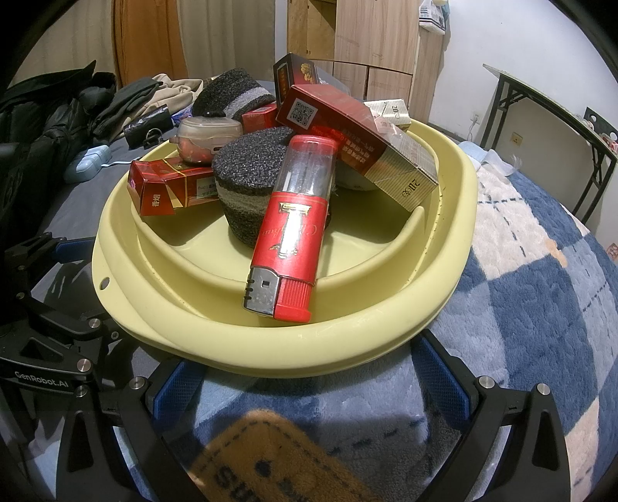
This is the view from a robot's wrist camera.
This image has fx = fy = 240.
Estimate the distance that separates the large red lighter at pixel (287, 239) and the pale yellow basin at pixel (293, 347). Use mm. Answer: 31mm
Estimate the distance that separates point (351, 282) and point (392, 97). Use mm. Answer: 1746mm
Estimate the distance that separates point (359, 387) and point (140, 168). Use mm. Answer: 154mm
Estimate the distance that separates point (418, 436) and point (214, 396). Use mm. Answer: 85mm
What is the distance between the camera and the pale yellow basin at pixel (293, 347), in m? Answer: 0.062m
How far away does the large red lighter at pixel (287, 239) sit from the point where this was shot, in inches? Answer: 2.8in
